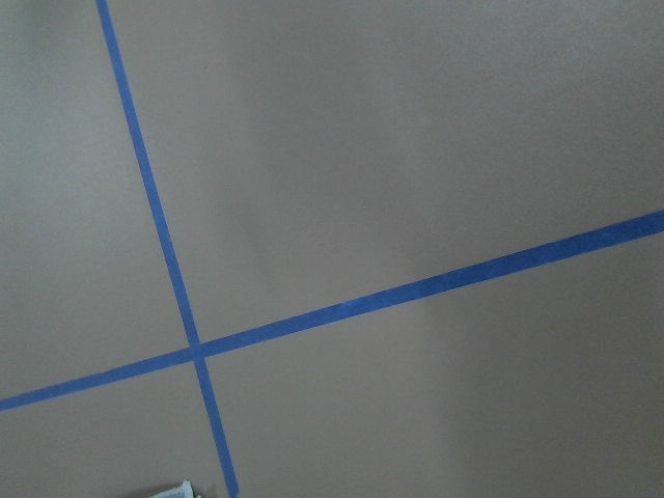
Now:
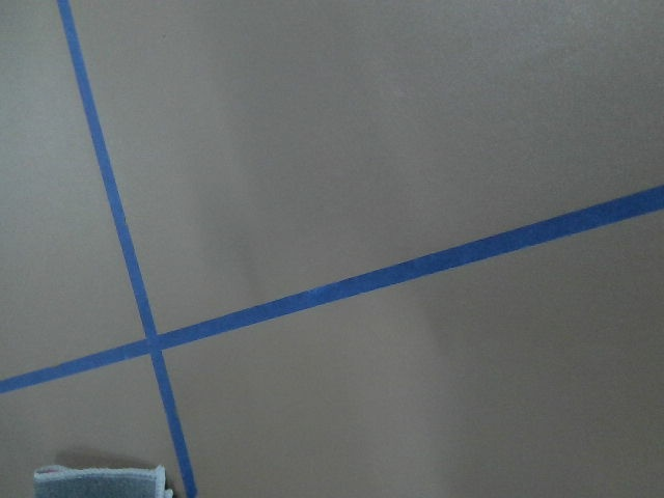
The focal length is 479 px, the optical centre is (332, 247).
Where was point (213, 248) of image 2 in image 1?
[253, 263]
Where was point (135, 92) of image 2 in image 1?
[179, 119]
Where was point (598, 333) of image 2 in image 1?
[616, 343]
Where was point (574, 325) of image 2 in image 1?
[593, 335]
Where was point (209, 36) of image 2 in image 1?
[248, 68]
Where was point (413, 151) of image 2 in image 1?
[441, 175]
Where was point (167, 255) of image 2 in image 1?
[210, 270]
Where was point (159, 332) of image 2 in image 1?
[201, 341]
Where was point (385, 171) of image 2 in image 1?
[414, 193]
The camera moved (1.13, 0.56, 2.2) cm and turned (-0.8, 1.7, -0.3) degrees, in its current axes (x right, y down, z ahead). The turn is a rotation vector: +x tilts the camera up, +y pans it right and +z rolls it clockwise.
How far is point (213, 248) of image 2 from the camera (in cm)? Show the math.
Match in image 1: (253, 263)
Lens distortion: small
Without the rotation = (253, 263) rotated by (0.8, -1.7, 0.3) degrees = (238, 256)
Shift in x = 238 - 213 = 25 px
Pixels from centre = 238 - 332 = -94 px
Depth = (focal length * move right - pixels from centre * move ahead) / shift = (479 * 1.13 - (-94) * 2.2) / 25 = (541.27 - (-206.8)) / 25 = 748.07 / 25 = 29.9 cm
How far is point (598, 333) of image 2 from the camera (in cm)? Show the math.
Match in image 1: (616, 343)
Lens distortion: small
Without the rotation = (616, 343) rotated by (0.8, -1.7, 0.3) degrees = (596, 336)
Shift in y = 336 - 333 = 3 px, too small to triangulate
Estimated depth: about 22.1 cm
